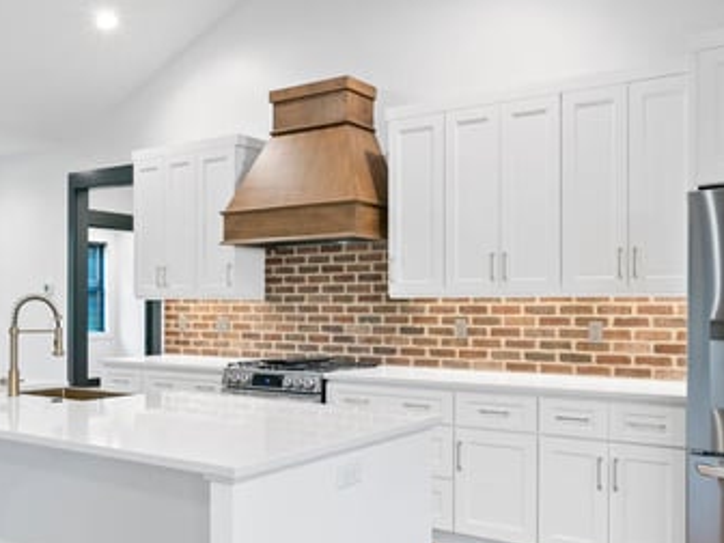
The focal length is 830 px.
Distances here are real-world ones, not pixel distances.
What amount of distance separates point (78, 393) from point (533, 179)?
2.38 m

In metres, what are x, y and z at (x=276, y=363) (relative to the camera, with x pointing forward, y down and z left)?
(4.81, 0.54, 0.50)

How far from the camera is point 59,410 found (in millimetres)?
2878

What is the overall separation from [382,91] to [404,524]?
3200 mm

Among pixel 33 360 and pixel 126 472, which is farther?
pixel 33 360

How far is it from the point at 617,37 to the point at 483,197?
1.05m

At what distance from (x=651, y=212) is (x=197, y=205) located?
3017 mm

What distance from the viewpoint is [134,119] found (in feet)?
21.6

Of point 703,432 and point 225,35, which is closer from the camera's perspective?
point 703,432

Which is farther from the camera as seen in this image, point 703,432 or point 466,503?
point 466,503

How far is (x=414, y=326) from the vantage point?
4.99 metres

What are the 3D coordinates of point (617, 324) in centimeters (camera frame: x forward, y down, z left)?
(426, 27, -131)

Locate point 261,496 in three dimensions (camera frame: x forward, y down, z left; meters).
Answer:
(2.03, 0.56, 0.25)

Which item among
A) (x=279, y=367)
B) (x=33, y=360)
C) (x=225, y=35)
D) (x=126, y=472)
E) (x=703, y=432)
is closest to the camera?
(x=126, y=472)

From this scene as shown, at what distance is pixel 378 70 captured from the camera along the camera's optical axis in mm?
5190

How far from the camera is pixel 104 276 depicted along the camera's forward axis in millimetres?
9314

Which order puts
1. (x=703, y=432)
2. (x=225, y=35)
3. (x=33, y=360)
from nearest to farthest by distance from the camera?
(x=703, y=432) < (x=225, y=35) < (x=33, y=360)

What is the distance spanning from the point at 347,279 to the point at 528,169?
4.96 ft

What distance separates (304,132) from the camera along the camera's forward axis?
197 inches

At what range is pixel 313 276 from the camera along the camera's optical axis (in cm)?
542

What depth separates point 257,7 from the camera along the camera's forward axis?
5857 millimetres

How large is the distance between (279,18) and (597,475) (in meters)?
3.71

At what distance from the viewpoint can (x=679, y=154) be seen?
3.76 m
